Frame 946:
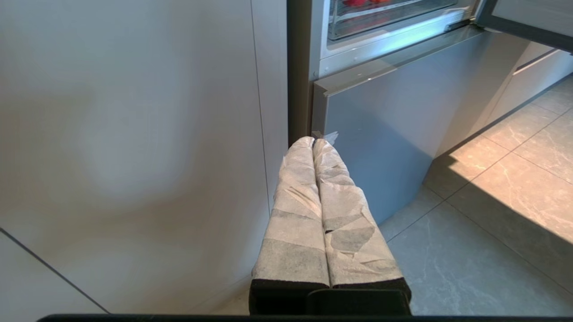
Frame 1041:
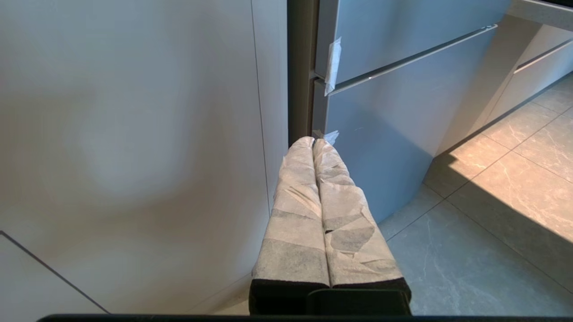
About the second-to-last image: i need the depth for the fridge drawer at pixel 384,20 ~687 millimetres
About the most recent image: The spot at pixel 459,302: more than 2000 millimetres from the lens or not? No
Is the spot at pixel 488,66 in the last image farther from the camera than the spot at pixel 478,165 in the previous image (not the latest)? No
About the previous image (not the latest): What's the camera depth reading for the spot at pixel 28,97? ~355 millimetres
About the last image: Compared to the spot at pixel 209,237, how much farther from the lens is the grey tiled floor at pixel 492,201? ~633 millimetres
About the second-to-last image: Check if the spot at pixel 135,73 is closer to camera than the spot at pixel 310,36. Yes
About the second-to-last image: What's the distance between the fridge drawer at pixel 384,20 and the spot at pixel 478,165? ~1227 millimetres
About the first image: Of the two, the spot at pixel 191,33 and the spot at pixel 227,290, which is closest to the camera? The spot at pixel 191,33
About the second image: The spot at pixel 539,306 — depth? ~1052 millimetres
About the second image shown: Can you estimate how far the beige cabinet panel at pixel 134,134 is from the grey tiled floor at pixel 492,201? ~1555 millimetres
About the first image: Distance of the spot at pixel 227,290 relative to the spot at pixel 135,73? ~813 millimetres
